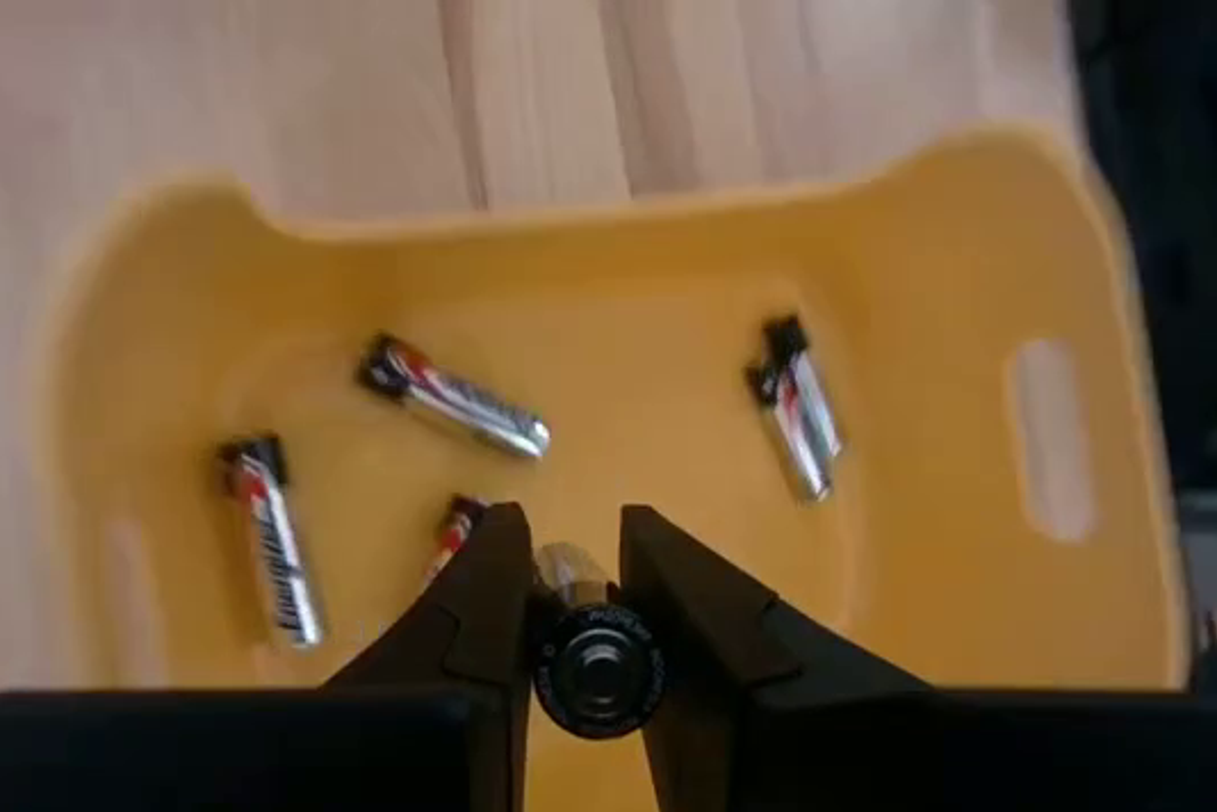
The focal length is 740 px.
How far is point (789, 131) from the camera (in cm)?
23.0
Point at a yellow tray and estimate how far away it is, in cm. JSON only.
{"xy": [949, 261], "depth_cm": 18.4}
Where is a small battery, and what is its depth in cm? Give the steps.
Pixel: (249, 457)
Opposite edges: (247, 438), (297, 647)
Span in the image = √((297 − 247)² + (647 − 438)²) = 215 px
True span ≈ 5.0 cm
Distance = focal length × true span ÷ span in the image = 740 × 5.0 ÷ 215 = 17.2 cm
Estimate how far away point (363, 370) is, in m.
0.18
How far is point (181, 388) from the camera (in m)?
0.17
